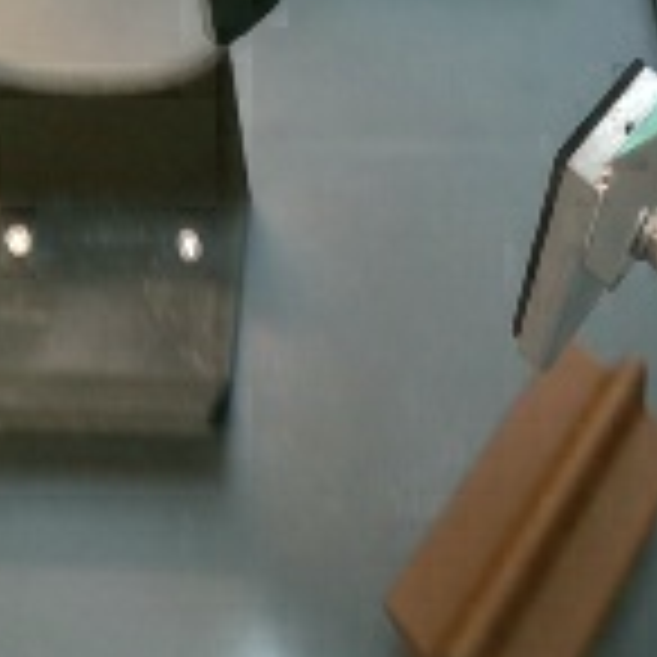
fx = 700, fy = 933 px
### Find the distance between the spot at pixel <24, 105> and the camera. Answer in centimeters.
The depth is 28.8 cm.

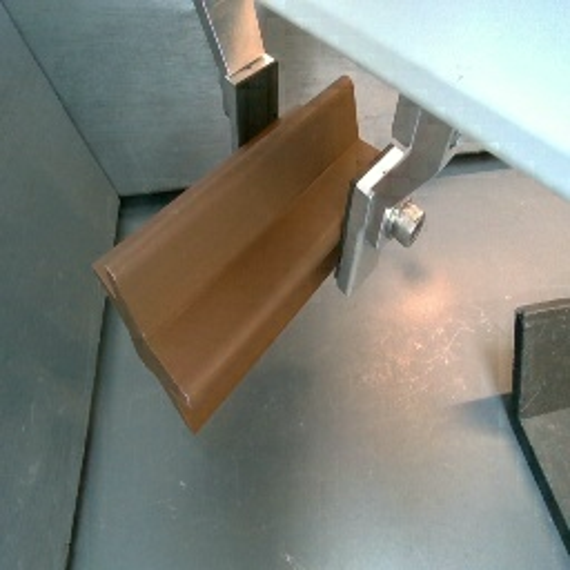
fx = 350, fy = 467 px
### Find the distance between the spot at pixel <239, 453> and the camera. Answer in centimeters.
The depth is 16.4 cm.

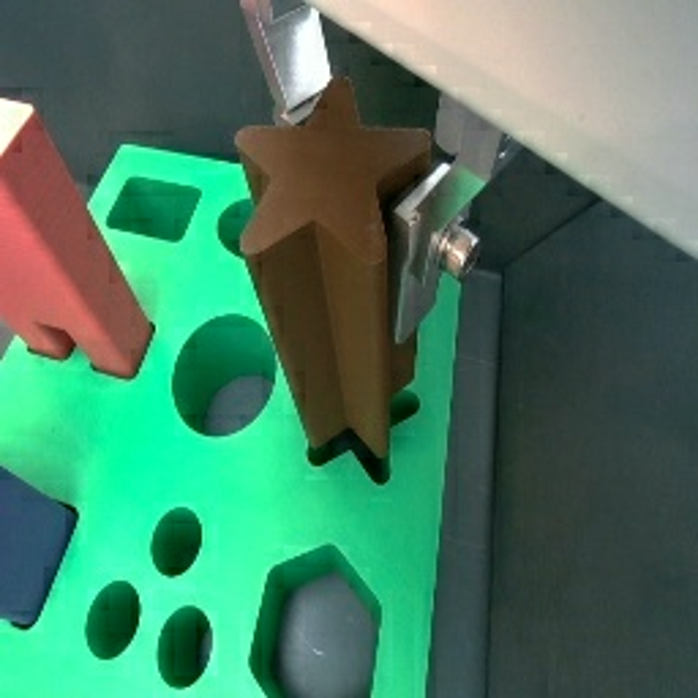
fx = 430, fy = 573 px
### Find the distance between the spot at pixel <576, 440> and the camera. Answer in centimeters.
The depth is 20.7 cm.

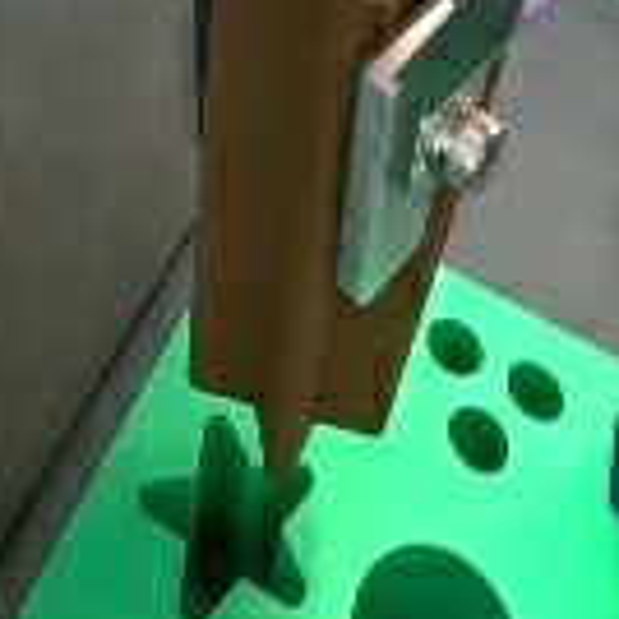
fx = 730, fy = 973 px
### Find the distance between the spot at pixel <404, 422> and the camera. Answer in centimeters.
The depth is 25.8 cm.

